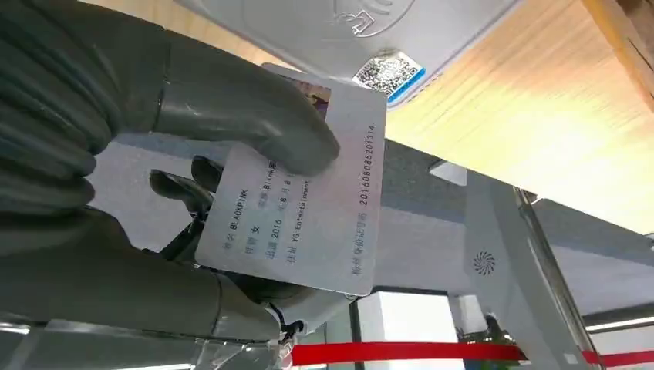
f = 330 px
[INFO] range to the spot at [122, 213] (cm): 188
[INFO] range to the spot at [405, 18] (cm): 13
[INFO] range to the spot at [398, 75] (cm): 15
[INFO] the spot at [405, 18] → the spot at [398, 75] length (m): 0.03
